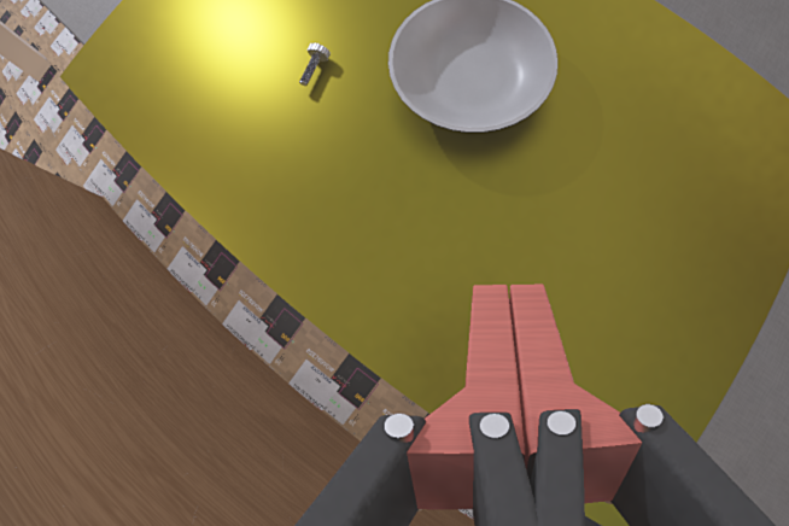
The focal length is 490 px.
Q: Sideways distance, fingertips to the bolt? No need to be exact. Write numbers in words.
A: left: thirteen centimetres
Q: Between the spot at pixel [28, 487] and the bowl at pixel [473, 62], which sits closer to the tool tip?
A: the bowl
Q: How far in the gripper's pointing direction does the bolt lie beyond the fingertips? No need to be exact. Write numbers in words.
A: thirty centimetres
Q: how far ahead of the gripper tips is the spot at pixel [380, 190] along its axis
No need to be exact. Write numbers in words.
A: twenty-three centimetres
